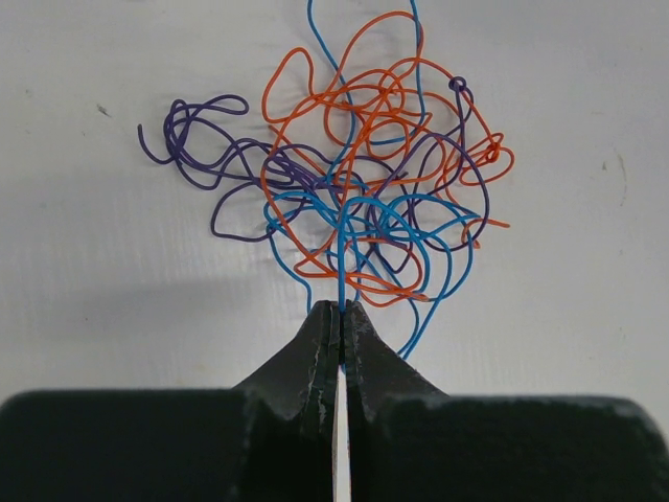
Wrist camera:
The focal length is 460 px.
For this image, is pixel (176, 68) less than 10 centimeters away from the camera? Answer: Nope.
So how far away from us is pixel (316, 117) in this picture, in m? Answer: About 0.239 meters.
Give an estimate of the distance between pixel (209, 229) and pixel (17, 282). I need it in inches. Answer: About 3.4 inches.
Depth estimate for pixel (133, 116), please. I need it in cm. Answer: About 21.4 centimeters.
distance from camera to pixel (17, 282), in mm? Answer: About 202 millimeters.
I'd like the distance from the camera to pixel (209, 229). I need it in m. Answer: About 0.225 meters.
